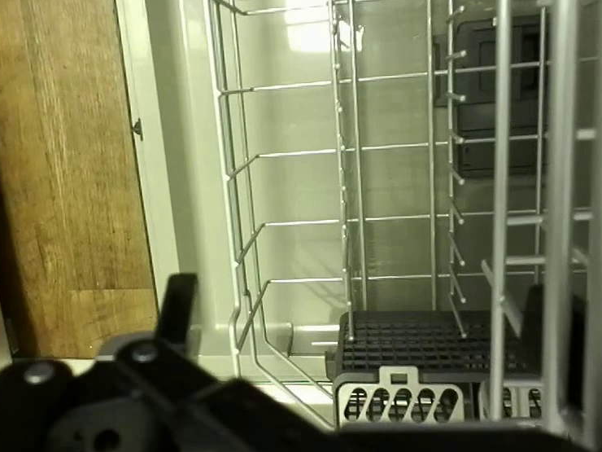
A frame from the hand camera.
Query: Of the dark cutlery basket at (412, 332) and the spot at (459, 256), which has the smaller depth?
Result: The dark cutlery basket at (412, 332)
Query: Of the spot at (185, 286) and the spot at (83, 117), which has the smaller depth?
Result: The spot at (185, 286)
Query: Of the spot at (90, 431) and the spot at (215, 367), which has the smaller depth?
Result: The spot at (90, 431)
Query: Of the spot at (404, 269) and the spot at (46, 68), which has the smaller depth?
Result: The spot at (404, 269)
Query: I need the actual distance from the spot at (83, 117) to the dark cutlery basket at (412, 332), not the on-screen one. [metres]
Result: 0.545 m
Query: What's the 3D distance the spot at (90, 431) to the spot at (404, 269) in metres?
Result: 0.530 m
Query: Quick check: how far is the spot at (215, 367) from the spot at (185, 286) in metres?
Result: 0.526 m
